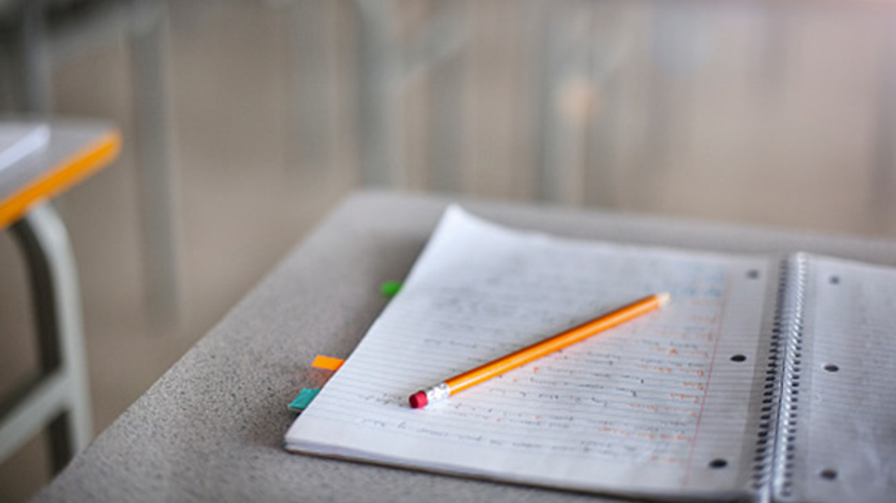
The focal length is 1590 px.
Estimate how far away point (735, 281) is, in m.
0.831
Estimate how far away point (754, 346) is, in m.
0.757
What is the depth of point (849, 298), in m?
0.799
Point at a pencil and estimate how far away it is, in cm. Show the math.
Position in the image: (536, 352)
Edge pixels: (410, 401), (669, 296)
Size in the image = sqrt((669 - 410)**2 + (401 - 296)**2) = 279 px
Actual size ~ 13.1 cm
Distance from the camera = focal length * actual size / size in the image = 1590 * 13.1 / 279 = 74.7 cm
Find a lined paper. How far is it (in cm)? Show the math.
Position in the image: (572, 390)
Edge pixels: (328, 382), (762, 361)
Size in the image = sqrt((762 - 328)**2 + (382 - 361)**2) = 435 px
Actual size ~ 20.1 cm
Distance from the camera = focal length * actual size / size in the image = 1590 * 20.1 / 435 = 73.5 cm
